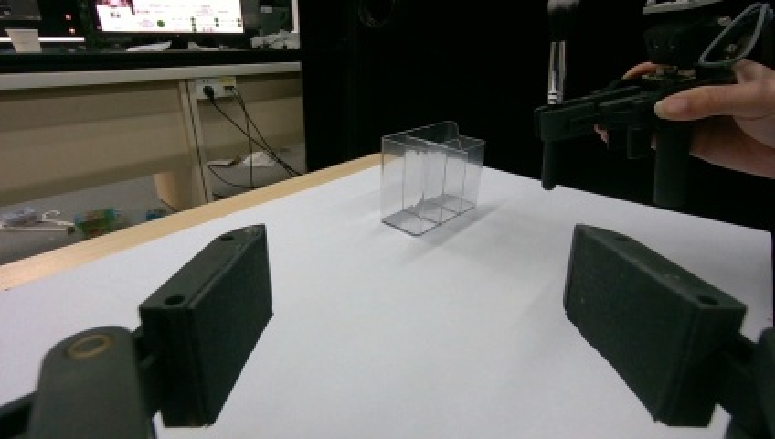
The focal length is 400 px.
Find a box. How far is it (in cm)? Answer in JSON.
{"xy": [432, 158], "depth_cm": 41.5}
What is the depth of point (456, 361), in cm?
28.1
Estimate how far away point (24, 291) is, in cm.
33.4
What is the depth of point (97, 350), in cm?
5.5
